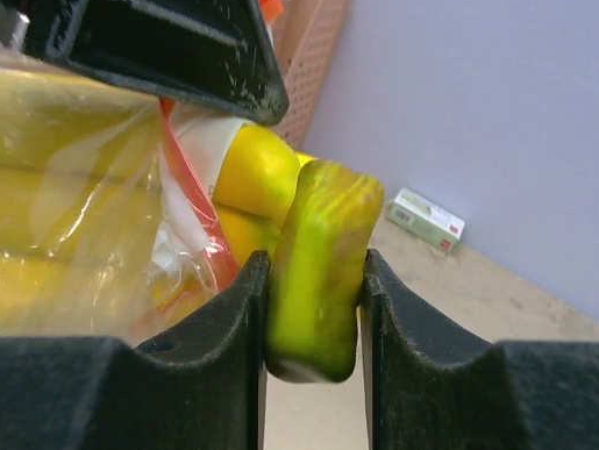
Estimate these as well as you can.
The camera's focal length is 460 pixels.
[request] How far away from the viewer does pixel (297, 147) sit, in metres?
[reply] 0.78 m
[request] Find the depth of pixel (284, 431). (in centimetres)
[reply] 41 cm
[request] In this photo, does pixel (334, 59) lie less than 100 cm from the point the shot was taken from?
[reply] yes
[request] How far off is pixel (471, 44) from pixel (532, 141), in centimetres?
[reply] 15 cm
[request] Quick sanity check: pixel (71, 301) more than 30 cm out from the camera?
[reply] no
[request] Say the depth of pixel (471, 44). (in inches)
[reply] 23 in
